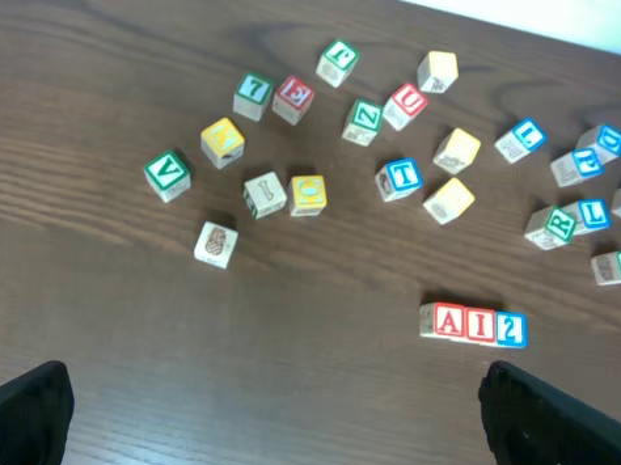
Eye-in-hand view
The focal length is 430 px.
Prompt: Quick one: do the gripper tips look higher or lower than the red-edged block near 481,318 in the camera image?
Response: Lower.

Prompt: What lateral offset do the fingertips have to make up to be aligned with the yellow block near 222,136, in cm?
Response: Left by 4.7cm.

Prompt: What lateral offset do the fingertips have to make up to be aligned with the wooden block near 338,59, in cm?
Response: Right by 6.7cm.

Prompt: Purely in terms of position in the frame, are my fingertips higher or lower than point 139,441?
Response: Higher.

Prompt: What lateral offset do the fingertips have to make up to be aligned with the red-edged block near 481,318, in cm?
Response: Right by 19.0cm.

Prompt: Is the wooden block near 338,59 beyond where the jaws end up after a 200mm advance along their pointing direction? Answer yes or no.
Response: Yes.

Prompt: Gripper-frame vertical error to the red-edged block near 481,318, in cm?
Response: Down by 16.6cm.

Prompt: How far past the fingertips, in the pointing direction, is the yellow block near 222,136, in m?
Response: 0.325m.

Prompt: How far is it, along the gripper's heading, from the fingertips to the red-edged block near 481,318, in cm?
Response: 24.3cm.

